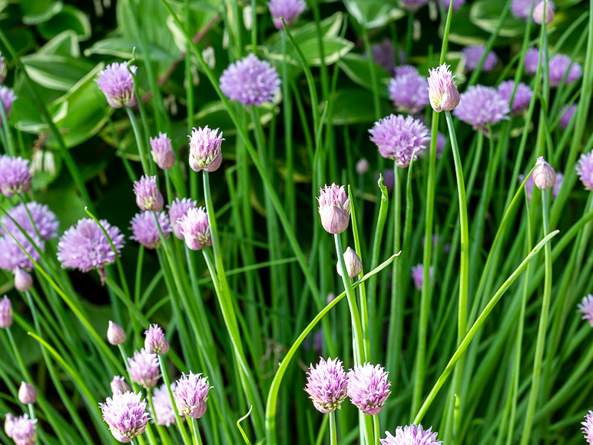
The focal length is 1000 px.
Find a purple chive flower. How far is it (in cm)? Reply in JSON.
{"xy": [90, 246], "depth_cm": 45.2}
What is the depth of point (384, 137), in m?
0.43
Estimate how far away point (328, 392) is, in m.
0.35
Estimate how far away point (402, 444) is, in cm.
35.0
